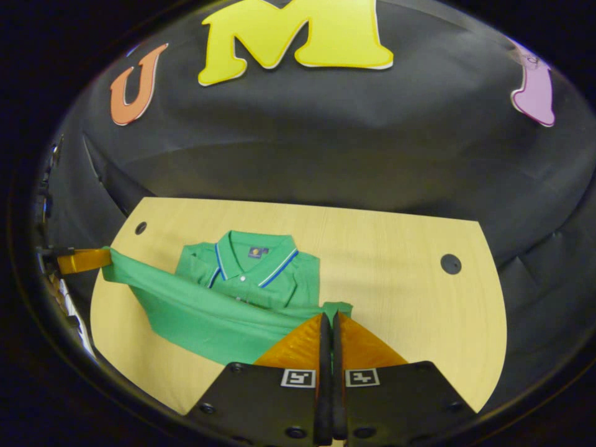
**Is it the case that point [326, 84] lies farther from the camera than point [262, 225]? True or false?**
False.

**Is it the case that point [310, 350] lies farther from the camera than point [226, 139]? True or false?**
False.

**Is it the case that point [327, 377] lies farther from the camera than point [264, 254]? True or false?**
False.

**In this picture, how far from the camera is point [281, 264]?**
Looking through the camera, point [281, 264] is about 38.0 cm away.

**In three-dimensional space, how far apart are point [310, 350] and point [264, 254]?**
The real-world distance between point [310, 350] and point [264, 254] is approximately 32.5 cm.

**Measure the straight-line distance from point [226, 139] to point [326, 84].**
Measured in 3D, the distance from point [226, 139] to point [326, 84] is 24.0 cm.

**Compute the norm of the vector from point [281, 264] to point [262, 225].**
A string stretched from point [281, 264] to point [262, 225] would measure 12.9 cm.

